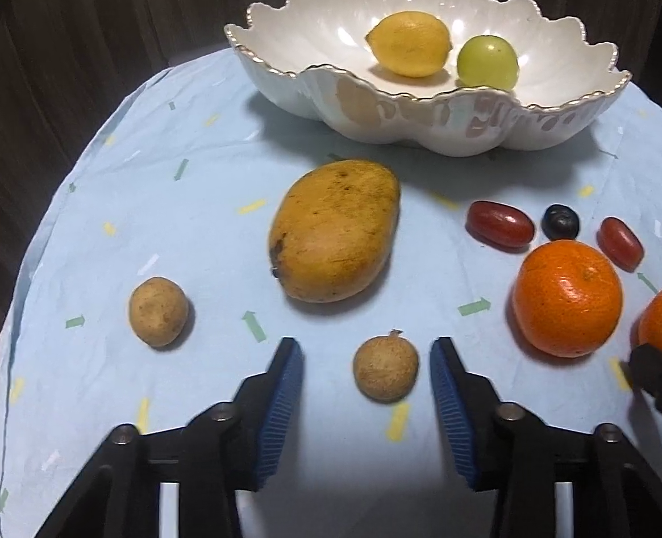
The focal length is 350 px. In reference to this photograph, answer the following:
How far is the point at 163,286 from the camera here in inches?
5.13

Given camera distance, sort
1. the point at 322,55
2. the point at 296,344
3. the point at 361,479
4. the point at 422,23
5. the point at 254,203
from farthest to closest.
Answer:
the point at 322,55 > the point at 422,23 > the point at 254,203 > the point at 296,344 > the point at 361,479

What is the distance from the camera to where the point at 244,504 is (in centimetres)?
9.8

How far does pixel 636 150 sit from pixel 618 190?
0.069 m

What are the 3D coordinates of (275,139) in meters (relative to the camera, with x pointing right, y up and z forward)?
(-0.037, 0.083, 0.213)

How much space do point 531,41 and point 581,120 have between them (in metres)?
0.180

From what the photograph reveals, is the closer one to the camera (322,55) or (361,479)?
(361,479)

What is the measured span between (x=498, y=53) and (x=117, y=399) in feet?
0.981

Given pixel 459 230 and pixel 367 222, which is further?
pixel 459 230

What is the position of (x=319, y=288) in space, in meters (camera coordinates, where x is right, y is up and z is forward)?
(-0.004, -0.007, 0.122)

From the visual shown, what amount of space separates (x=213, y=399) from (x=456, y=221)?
0.134 m

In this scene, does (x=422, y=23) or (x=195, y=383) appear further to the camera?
(x=422, y=23)

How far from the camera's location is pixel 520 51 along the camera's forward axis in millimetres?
242

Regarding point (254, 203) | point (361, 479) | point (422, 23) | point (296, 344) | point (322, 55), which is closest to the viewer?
point (361, 479)

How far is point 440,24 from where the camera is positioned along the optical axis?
20.3 centimetres

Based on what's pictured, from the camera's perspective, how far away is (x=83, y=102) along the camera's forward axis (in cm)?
57.2

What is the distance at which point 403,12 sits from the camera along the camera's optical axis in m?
0.205

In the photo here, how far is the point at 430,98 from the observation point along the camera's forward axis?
0.404 ft

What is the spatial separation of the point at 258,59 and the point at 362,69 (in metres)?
0.141

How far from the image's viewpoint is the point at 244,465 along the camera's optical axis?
0.068m

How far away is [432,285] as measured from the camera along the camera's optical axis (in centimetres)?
14.2

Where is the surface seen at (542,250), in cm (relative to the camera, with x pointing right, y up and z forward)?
(7.8, 0.6, 11.2)

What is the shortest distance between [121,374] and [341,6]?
0.346 m
